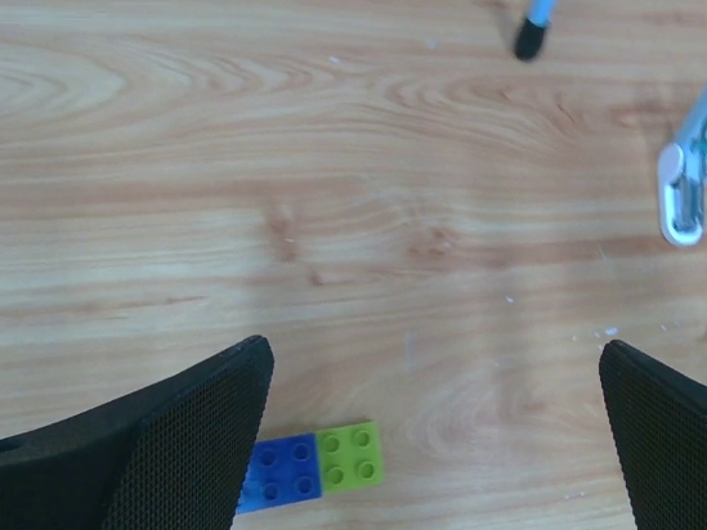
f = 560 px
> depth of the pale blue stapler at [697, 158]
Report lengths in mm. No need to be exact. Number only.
339
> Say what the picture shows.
It shows a mostly bare wooden surface with blue and green toy bricks, a pale blue stapler-like object and a black-tipped blue item, seen between two dark gripper fingers.
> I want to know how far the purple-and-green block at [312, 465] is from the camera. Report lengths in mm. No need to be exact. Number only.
279
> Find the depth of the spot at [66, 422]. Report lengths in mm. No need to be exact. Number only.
93
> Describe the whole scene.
A light wood-grain surface is seen from above, with two dark, textured gripper fingers reaching in from the lower corners. Blue and green studded toy bricks sit end to end by the left finger. A pale blue object that looks like a stapler is partly in view at the right edge, and a blue item with a black tip pokes in at the top.
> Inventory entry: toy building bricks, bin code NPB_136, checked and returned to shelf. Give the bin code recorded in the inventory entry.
The bin code is NPB_136.
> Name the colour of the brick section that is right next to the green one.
The blue one
